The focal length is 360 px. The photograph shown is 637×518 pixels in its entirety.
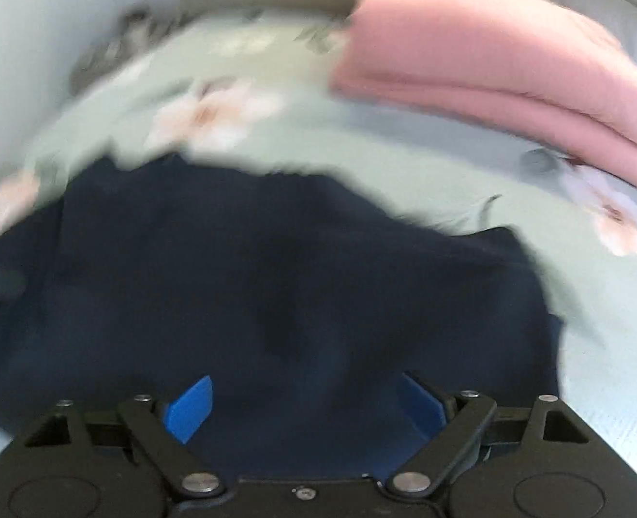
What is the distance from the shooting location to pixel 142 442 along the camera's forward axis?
0.203ft

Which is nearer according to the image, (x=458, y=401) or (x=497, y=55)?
(x=458, y=401)

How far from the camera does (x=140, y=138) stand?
1.434ft

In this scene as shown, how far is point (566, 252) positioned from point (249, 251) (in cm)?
35.2

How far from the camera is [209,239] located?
0.294 meters

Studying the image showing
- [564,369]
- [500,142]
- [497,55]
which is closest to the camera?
[564,369]

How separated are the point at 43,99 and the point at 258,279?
4.517 ft

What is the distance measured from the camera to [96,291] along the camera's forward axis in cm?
26.3

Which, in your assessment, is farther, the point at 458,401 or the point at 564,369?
the point at 564,369

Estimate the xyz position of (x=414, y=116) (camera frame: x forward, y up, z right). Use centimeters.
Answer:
(48.8, 21.1, 14.1)

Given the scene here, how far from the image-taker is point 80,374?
0.657 ft

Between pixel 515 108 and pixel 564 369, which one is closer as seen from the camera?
pixel 564 369

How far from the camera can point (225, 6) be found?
0.833m

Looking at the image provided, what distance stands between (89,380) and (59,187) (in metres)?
0.310

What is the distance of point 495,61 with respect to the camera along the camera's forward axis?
35.3cm

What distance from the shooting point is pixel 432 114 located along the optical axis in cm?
49.0

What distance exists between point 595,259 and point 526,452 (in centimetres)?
41.9

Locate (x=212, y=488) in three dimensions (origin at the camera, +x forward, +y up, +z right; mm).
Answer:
(50, -39, -18)

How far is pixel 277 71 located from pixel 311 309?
0.496 m

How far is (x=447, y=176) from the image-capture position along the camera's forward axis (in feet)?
1.348

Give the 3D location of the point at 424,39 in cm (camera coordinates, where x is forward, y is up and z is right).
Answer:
(36.9, 27.2, 13.1)

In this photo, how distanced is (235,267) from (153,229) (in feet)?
0.306

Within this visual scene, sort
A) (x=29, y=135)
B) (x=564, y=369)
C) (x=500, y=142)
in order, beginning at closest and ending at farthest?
(x=564, y=369), (x=500, y=142), (x=29, y=135)
